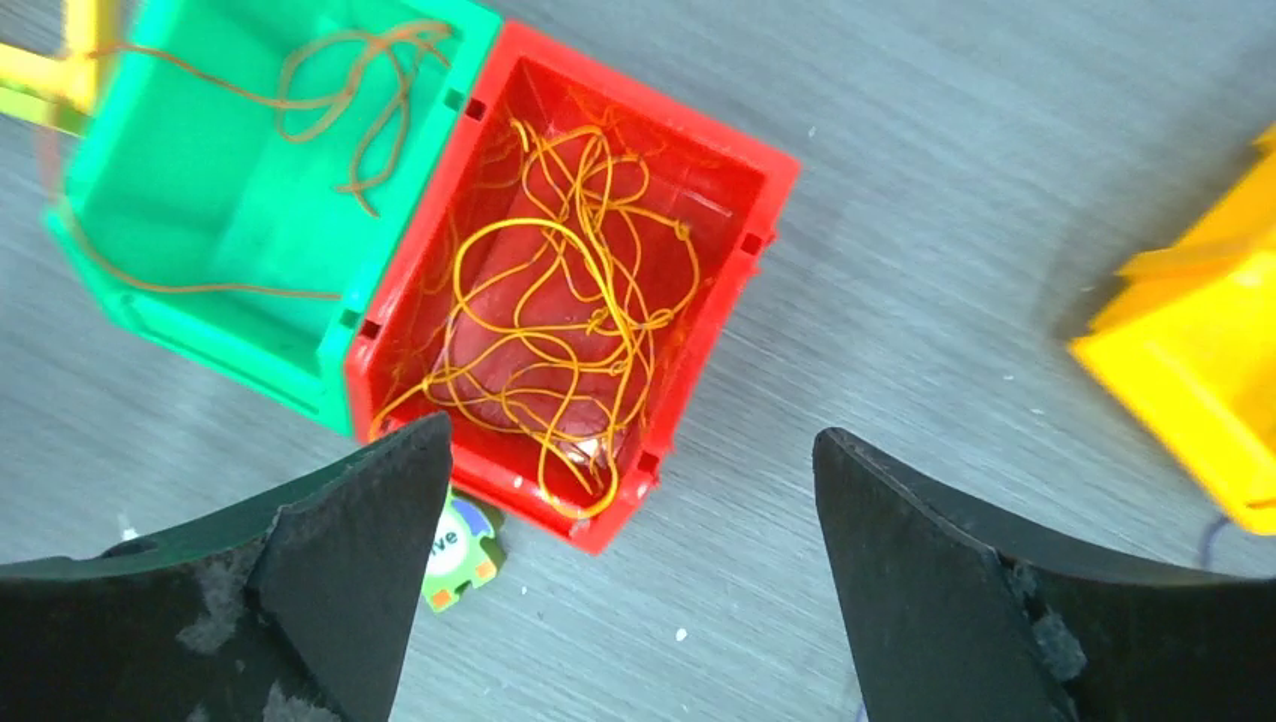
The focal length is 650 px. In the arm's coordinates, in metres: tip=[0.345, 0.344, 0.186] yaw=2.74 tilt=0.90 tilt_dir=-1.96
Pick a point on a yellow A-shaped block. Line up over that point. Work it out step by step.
Yellow A-shaped block: pixel (1162, 319)
Spot straight below the gripper: (638, 410)
Error right in the image ≈ 0.212 m
Error up in the image ≈ 0.037 m
Image right, in the arm's axes = (cos(yaw), sin(yaw)) = (cos(2.74), sin(2.74)) = (-0.920, 0.391)
Image up, in the arm's axes = (-sin(yaw), cos(yaw)) = (-0.391, -0.920)
Move = error right * image right + error up * image up = 0.212 * (-0.920, 0.391) + 0.037 * (-0.391, -0.920) = (-0.210, 0.049) m
Goal = tip + move = (0.345, 0.344) + (-0.210, 0.049) = (0.135, 0.393) m
Length of the move = sqrt((-0.210)^2 + 0.049^2) = 0.216 m
Lined up before moving (within 0.02 m)? 0.216 >= 0.02, so no
